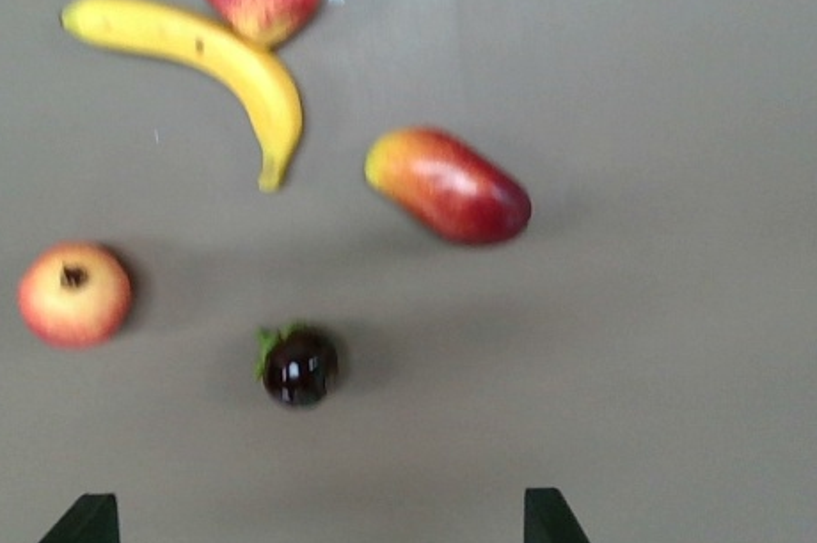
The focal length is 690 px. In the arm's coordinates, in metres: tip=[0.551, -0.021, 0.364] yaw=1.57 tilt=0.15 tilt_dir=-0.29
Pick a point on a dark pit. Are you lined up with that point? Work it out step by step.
Dark pit: at (75, 275)
Where the gripper would land: (376, 217)
Offset right in the picture ~ -0.208 m
Offset up in the picture ~ -0.026 m
Picture right, in the arm's axes = (cos(yaw), sin(yaw)) = (cos(1.57), sin(1.57)) = (0.001, 1.000)
Picture up, in the arm's axes = (-sin(yaw), cos(yaw)) = (-1.000, 0.001)
Move = offset right * picture right + offset up * picture up = -0.208 * (0.001, 1.000) + (-0.026) * (-1.000, 0.001) = (0.026, -0.208) m
Goal = tip + move = (0.551, -0.021) + (0.026, -0.208) = (0.577, -0.229) m
Distance to move = sqrt(0.026**2 + (-0.208)**2) = 0.210 m
Lined up (within 0.02 m)? 0.210 >= 0.02, so no
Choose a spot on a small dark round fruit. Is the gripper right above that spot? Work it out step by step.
Small dark round fruit: at (302, 364)
Where the gripper would land: (376, 217)
Offset right in the picture ~ -0.055 m
Offset up in the picture ~ -0.101 m
Picture right, in the arm's axes = (cos(yaw), sin(yaw)) = (cos(1.57), sin(1.57)) = (0.001, 1.000)
Picture up, in the arm's axes = (-sin(yaw), cos(yaw)) = (-1.000, 0.001)
Move = offset right * picture right + offset up * picture up = -0.055 * (0.001, 1.000) + (-0.101) * (-1.000, 0.001) = (0.101, -0.055) m
Goal = tip + move = (0.551, -0.021) + (0.101, -0.055) = (0.652, -0.076) m
Distance to move = sqrt(0.101**2 + (-0.055)**2) = 0.115 m
Lined up (within 0.02 m)? 0.115 >= 0.02, so no
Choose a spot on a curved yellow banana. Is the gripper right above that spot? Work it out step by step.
Curved yellow banana: at (208, 57)
Where the gripper would land: (376, 217)
Offset right in the picture ~ -0.111 m
Offset up in the picture ~ 0.120 m
Picture right, in the arm's axes = (cos(yaw), sin(yaw)) = (cos(1.57), sin(1.57)) = (0.001, 1.000)
Picture up, in the arm's axes = (-sin(yaw), cos(yaw)) = (-1.000, 0.001)
Move = offset right * picture right + offset up * picture up = -0.111 * (0.001, 1.000) + 0.120 * (-1.000, 0.001) = (-0.120, -0.111) m
Goal = tip + move = (0.551, -0.021) + (-0.120, -0.111) = (0.431, -0.132) m
Distance to move = sqrt((-0.120)**2 + (-0.111)**2) = 0.163 m
Lined up (within 0.02 m)? 0.163 >= 0.02, so no
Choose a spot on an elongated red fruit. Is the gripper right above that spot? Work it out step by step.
Elongated red fruit: at (452, 185)
Where the gripper would land: (376, 217)
Offset right in the picture ~ 0.054 m
Offset up in the picture ~ 0.032 m
Picture right, in the arm's axes = (cos(yaw), sin(yaw)) = (cos(1.57), sin(1.57)) = (0.001, 1.000)
Picture up, in the arm's axes = (-sin(yaw), cos(yaw)) = (-1.000, 0.001)
Move = offset right * picture right + offset up * picture up = 0.054 * (0.001, 1.000) + 0.032 * (-1.000, 0.001) = (-0.032, 0.054) m
Goal = tip + move = (0.551, -0.021) + (-0.032, 0.054) = (0.519, 0.033) m
Distance to move = sqrt((-0.032)**2 + 0.054**2) = 0.063 m
Lined up (within 0.02 m)? 0.063 >= 0.02, so no
